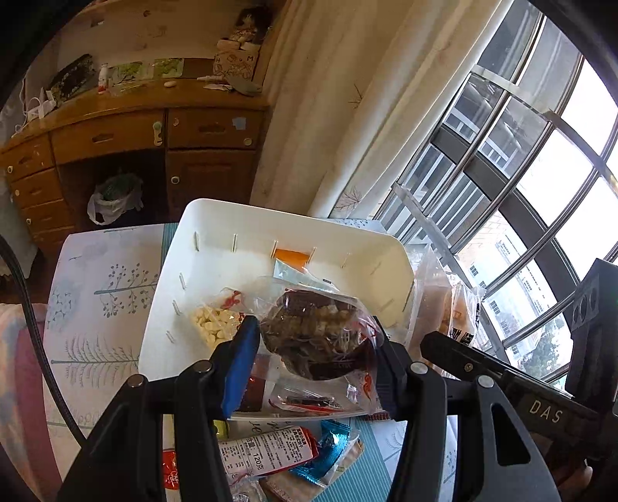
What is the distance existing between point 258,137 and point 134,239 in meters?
0.620

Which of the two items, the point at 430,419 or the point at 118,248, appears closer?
the point at 430,419

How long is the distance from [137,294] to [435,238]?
57.7cm

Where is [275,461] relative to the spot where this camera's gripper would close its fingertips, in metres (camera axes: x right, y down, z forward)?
(-0.028, 0.141, 0.023)

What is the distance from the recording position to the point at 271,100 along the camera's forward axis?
2.213 ft

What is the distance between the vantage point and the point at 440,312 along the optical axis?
5.21 inches

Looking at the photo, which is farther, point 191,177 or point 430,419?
point 191,177

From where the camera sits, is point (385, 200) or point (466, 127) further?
point (385, 200)

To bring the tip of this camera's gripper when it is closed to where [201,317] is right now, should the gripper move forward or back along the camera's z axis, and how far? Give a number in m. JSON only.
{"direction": "forward", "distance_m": 0.118}

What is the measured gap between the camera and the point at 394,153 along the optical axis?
347 mm

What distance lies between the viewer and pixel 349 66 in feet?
0.916

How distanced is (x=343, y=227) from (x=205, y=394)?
0.301 m

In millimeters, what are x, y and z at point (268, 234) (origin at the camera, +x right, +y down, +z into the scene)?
(-56, -39, 337)

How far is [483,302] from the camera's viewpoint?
387 millimetres

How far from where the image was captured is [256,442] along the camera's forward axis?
163 millimetres

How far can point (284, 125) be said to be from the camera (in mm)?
587

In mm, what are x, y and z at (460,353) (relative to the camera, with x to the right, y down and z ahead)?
(86, 52, 107)

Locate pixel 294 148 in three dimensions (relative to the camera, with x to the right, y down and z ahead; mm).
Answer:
(-26, -230, 445)

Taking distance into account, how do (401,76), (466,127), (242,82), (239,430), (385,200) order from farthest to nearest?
(242,82), (385,200), (466,127), (401,76), (239,430)

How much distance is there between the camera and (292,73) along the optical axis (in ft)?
1.688

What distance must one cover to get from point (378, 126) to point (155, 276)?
40.3cm

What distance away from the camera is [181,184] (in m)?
0.789

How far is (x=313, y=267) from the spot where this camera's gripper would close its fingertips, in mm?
254

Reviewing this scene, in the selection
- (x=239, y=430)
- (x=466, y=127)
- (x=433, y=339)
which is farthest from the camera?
(x=466, y=127)

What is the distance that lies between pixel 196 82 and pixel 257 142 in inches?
17.77

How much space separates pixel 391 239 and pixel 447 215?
0.747 ft

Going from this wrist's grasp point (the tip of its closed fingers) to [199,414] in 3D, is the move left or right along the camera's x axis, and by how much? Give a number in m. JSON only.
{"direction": "left", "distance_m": 0.030}
